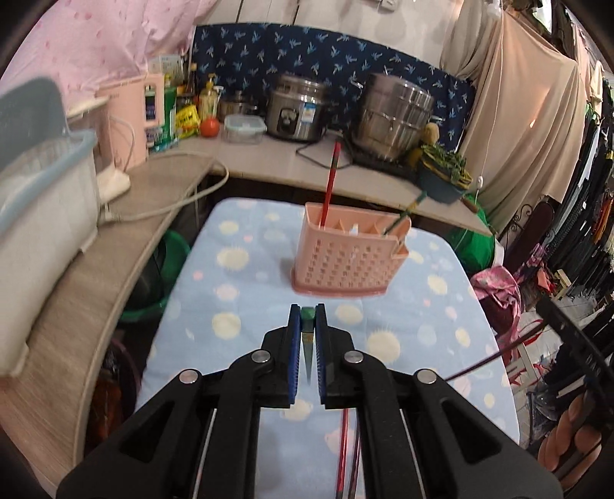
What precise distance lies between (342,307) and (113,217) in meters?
0.450

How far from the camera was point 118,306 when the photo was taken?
240mm

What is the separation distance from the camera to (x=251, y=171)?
2.037 feet

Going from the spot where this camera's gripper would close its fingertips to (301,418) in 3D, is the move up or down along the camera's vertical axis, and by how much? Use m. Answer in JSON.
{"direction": "down", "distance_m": 0.190}

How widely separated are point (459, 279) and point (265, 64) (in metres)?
1.161

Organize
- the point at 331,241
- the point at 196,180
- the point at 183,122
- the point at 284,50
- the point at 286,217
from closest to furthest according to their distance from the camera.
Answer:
1. the point at 331,241
2. the point at 196,180
3. the point at 286,217
4. the point at 183,122
5. the point at 284,50

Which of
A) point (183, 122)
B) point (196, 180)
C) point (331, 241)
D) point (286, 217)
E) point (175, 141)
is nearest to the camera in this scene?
point (331, 241)

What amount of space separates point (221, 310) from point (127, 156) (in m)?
0.481

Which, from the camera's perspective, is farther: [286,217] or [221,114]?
[221,114]

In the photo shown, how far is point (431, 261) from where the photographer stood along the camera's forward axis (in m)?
0.558

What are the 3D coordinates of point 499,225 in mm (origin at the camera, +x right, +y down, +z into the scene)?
(1197, -147, 1112)

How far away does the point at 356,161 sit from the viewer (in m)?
0.824

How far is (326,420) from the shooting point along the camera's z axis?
0.257 metres

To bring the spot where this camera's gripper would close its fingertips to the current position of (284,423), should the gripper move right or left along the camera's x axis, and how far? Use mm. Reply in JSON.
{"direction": "left", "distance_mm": 30}

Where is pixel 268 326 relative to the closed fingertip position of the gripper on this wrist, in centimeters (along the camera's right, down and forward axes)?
(-6.0, 8.5, 21.9)

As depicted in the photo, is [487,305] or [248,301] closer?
[248,301]

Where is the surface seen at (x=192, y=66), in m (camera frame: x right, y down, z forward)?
(-0.489, -0.774, 0.686)

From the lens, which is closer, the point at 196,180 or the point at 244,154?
the point at 196,180

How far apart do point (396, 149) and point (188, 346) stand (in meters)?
0.868

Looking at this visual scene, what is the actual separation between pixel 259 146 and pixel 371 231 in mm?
568

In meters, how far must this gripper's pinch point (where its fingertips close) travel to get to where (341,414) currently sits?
0.242

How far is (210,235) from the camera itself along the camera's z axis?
466 millimetres

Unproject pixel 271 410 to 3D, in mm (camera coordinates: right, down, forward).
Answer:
(-47, 213, 255)

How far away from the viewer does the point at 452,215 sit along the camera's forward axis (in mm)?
753

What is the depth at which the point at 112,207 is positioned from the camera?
35.9 cm

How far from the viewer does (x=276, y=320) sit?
36.1 centimetres

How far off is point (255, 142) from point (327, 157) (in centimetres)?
26.8
